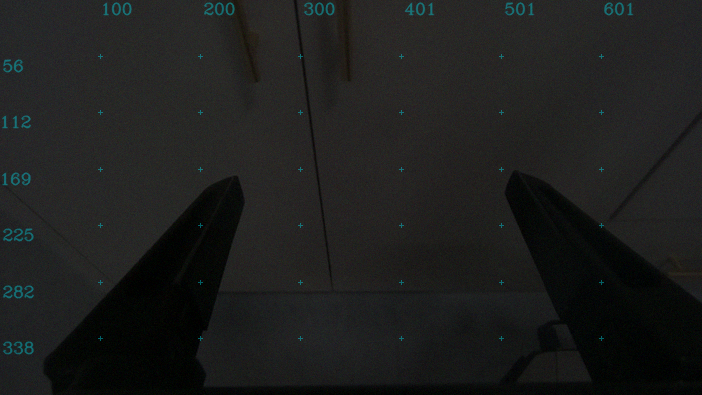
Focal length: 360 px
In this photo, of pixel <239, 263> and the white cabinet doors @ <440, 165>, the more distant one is pixel <239, 263>.
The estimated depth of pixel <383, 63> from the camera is 12 in.
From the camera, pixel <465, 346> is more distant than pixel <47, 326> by 7 in.
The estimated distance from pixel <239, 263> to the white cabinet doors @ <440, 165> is 14 in.
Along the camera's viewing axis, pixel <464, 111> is 14 in out.
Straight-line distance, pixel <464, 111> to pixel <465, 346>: 22 in.
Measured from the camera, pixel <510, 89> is 13 in away.
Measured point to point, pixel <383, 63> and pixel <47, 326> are 26 in apart.
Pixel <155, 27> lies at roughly 11 in from the camera.
